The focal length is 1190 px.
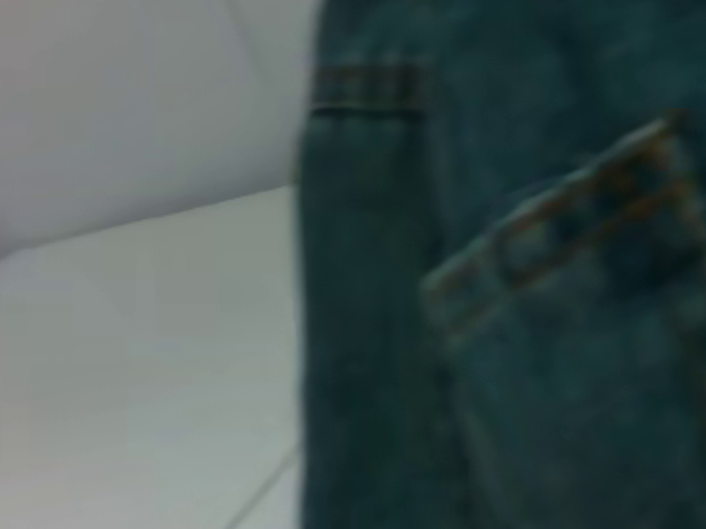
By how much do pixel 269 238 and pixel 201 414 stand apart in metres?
0.220

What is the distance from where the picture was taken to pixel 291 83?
2.734ft

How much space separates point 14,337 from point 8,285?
15.9 centimetres

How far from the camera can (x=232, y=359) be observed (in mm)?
591

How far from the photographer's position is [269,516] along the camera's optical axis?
43.5 cm

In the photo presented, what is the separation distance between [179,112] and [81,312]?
184mm

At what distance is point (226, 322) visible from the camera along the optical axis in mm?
644

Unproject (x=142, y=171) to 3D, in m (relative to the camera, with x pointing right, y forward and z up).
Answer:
(-0.166, 0.934, 0.074)

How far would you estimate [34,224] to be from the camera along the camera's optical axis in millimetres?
1011

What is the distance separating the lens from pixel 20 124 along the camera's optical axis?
0.959 metres

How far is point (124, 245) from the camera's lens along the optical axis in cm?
90.3

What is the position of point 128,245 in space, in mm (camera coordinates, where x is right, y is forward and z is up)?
(-170, 897, 14)

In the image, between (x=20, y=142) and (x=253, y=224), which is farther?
(x=20, y=142)

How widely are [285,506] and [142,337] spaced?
27.1 centimetres

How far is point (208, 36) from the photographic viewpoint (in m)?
0.843

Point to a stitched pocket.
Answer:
(595, 226)

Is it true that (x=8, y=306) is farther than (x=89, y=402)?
Yes
